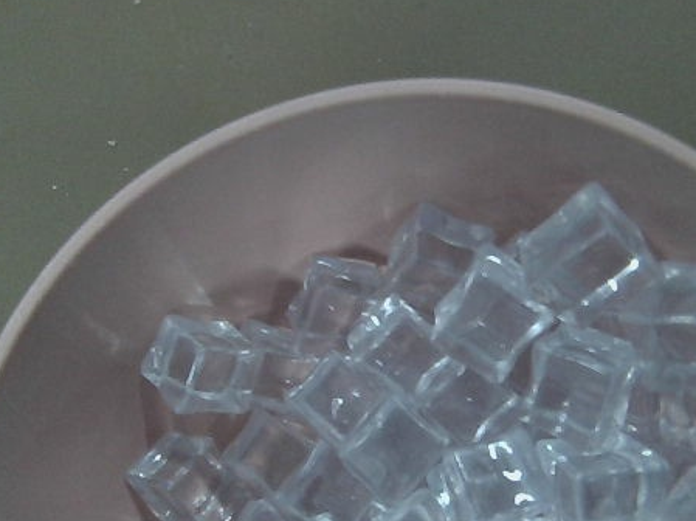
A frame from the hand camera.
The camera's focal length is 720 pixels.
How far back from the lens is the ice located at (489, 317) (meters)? That's 0.181 meters.
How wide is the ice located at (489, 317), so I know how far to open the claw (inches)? It measures about 0.9 inches.
